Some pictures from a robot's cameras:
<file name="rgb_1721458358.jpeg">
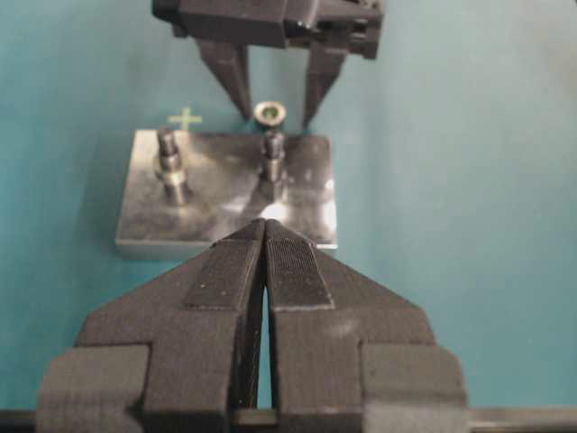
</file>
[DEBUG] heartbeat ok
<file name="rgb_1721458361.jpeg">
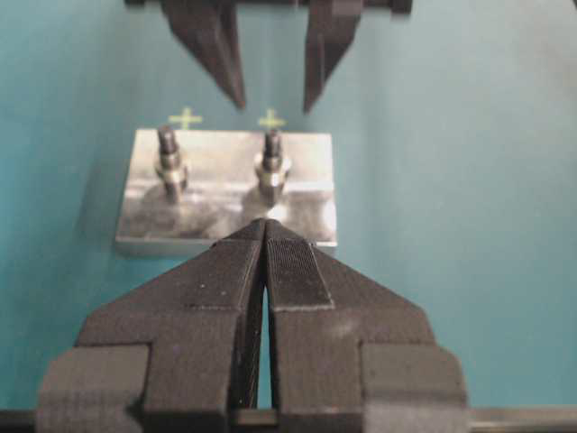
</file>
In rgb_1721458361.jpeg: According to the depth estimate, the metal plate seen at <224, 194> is 15.7 inches from the camera.
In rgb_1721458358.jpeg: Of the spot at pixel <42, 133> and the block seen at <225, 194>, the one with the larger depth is the spot at pixel <42, 133>.
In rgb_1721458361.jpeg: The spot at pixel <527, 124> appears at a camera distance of 19.0 inches.
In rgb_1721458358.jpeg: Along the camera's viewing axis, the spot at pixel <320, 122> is 18.8 inches out.
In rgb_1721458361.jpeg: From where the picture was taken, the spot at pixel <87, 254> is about 15.8 inches away.
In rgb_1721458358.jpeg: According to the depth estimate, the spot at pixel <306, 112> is 17.1 inches from the camera.
